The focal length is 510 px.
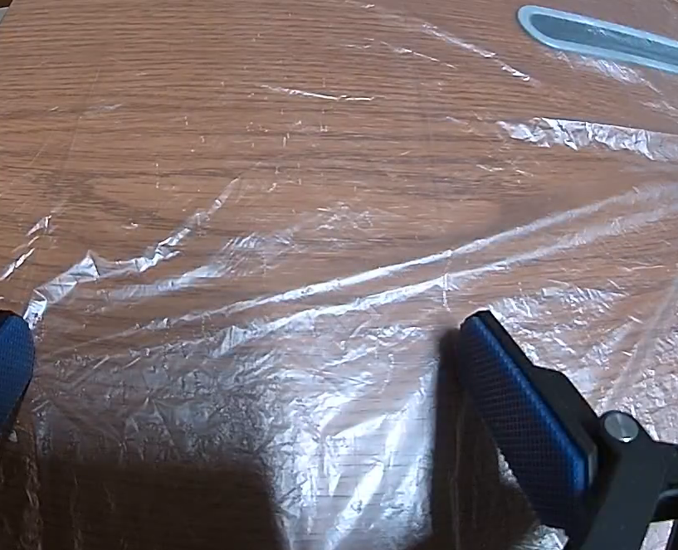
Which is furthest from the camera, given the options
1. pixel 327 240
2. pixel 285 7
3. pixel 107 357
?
pixel 285 7

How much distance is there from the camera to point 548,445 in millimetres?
81

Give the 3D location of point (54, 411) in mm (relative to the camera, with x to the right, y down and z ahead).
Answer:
(-61, 33, 99)

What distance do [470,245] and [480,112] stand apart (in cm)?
5.2

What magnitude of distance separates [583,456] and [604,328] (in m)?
0.070

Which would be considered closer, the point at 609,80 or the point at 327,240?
the point at 327,240

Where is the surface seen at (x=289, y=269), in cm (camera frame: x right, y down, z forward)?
(-1.2, -0.1, 12.4)

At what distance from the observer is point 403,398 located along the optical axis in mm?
115

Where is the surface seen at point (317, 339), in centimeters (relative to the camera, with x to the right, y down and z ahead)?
(-0.5, 1.5, 11.8)

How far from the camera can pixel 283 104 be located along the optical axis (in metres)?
0.147

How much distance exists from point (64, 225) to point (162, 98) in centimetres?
5.1

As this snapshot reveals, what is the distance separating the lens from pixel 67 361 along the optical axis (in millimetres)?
104

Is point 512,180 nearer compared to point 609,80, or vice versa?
point 512,180

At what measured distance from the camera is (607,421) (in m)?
0.079

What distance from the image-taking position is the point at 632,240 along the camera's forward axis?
0.147m

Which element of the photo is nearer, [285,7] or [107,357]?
[107,357]

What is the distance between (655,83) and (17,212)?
254mm

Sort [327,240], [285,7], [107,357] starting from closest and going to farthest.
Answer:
[107,357] → [327,240] → [285,7]

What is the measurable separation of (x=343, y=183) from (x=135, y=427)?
8.2 centimetres

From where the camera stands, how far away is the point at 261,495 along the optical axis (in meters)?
0.101

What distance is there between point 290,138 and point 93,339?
7.7 centimetres

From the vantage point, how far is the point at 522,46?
0.590ft

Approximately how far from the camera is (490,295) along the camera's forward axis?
0.429ft
